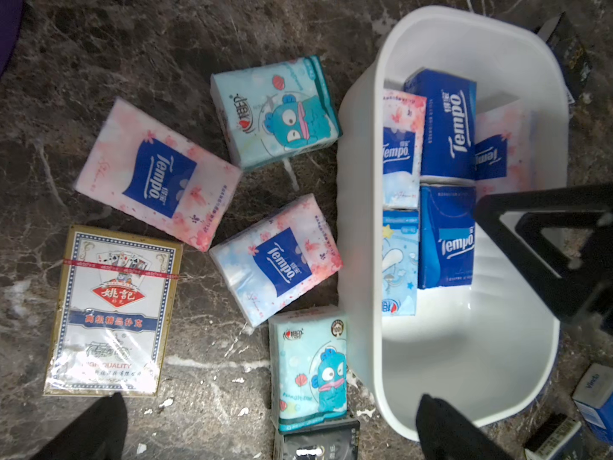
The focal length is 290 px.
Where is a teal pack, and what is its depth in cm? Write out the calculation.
Pixel: (306, 333)
Opposite edges: (271, 370), (347, 367)
Span in pixels = √((347 - 271)² + (370 - 367)²) = 76 px
Real span ≈ 5.3 cm
Distance from the camera = focal length × real span / span in pixels = 290 × 5.3 / 76 = 20.2 cm
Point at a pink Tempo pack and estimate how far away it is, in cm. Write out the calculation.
Pixel: (150, 173)
Opposite edges: (140, 219), (181, 135)
Span in pixels = √((181 - 140)² + (219 - 135)²) = 93 px
Real span ≈ 4.8 cm
Distance from the camera = focal length × real span / span in pixels = 290 × 4.8 / 93 = 15.0 cm
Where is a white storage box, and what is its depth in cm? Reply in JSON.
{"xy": [471, 353], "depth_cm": 24.8}
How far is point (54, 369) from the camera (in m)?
0.155
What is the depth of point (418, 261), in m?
0.218
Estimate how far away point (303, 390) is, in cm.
19.0
